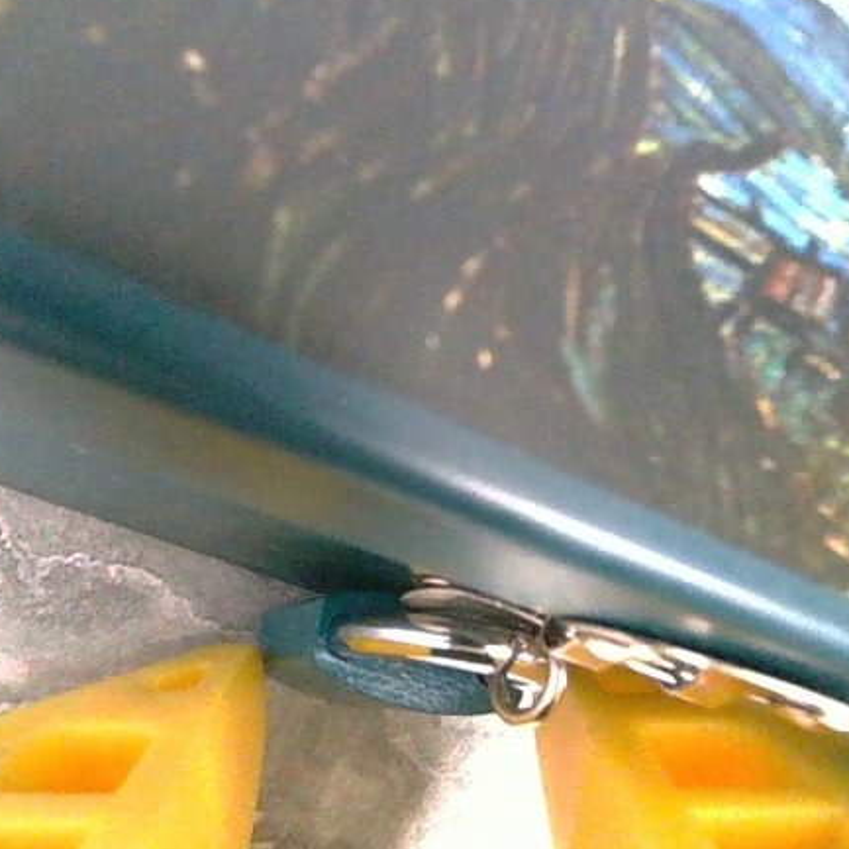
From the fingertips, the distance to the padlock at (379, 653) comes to 0.020 m.
